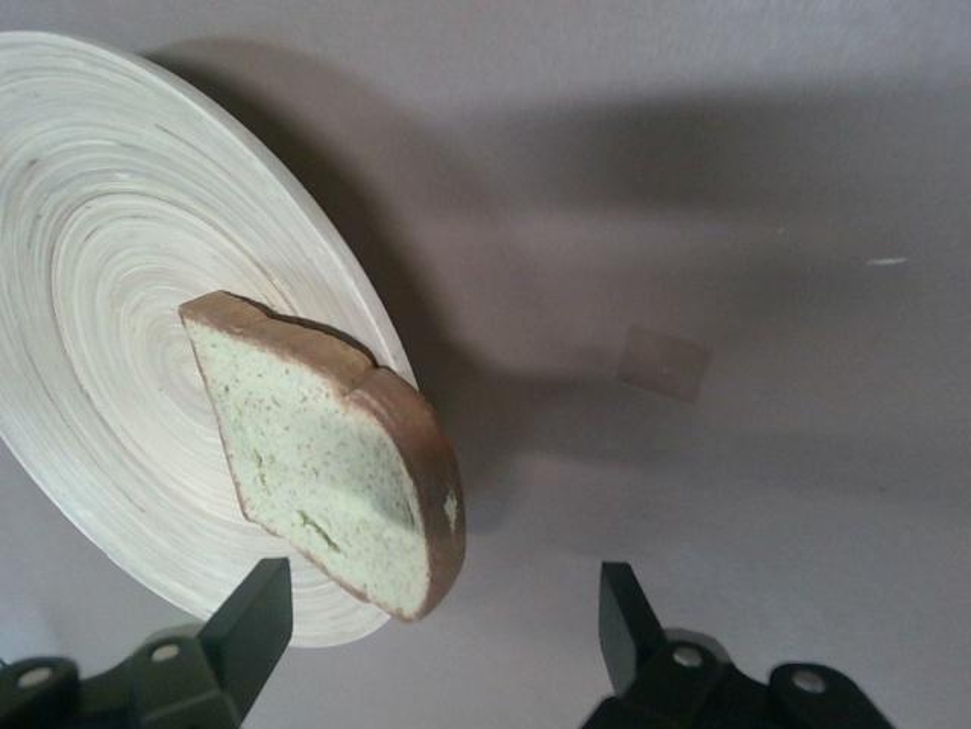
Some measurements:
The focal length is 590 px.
Distance from the claw tips to the bread at (339, 454) is estimated at 0.07 m.
The lateral correction needed for the plate at (143, 204) is to the left.
The forward offset of the plate at (143, 204) from the gripper's fingertips along the gripper's axis is 0.10 m.
